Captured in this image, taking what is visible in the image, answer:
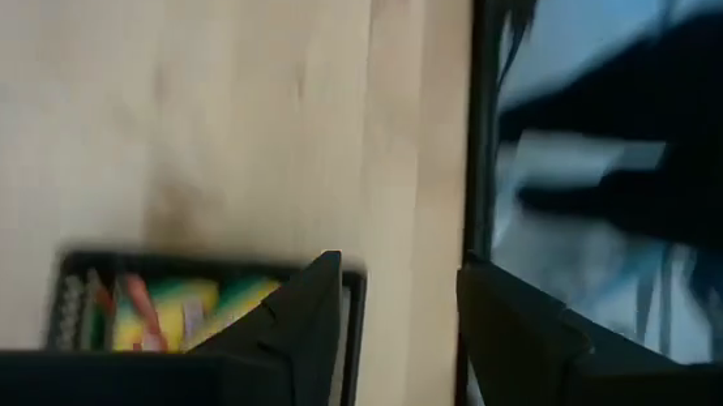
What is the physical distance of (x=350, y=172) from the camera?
12.39 inches

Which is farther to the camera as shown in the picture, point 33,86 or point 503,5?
point 503,5

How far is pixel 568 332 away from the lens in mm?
66

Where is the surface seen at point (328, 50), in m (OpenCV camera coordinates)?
(-0.025, -0.113, 0.310)

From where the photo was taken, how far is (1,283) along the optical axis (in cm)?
22.5

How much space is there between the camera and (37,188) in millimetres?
233

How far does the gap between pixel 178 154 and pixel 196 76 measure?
0.173 feet

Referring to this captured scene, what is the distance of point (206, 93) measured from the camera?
0.896ft

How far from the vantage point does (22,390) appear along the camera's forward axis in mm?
37

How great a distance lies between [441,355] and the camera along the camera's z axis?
34.5cm

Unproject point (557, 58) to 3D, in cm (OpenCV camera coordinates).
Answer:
(17.1, -12.6, 36.6)

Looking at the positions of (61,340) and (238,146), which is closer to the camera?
(61,340)

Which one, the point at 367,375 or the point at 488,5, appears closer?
the point at 367,375

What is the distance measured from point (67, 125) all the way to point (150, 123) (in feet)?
0.145

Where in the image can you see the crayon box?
(183, 312)

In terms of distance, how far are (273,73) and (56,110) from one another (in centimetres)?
13.2

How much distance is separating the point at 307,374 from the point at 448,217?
29.5cm

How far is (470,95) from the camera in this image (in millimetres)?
366
